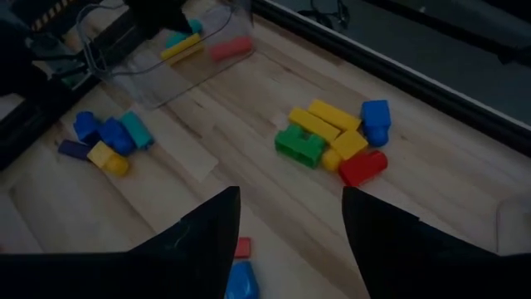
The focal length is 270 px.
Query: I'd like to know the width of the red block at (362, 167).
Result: 3.5 cm.
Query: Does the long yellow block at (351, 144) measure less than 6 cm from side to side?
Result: Yes.
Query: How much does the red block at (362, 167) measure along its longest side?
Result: 6.2 cm.
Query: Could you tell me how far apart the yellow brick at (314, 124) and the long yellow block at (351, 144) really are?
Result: 6.1 cm.
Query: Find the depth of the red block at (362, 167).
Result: 33.7 cm.
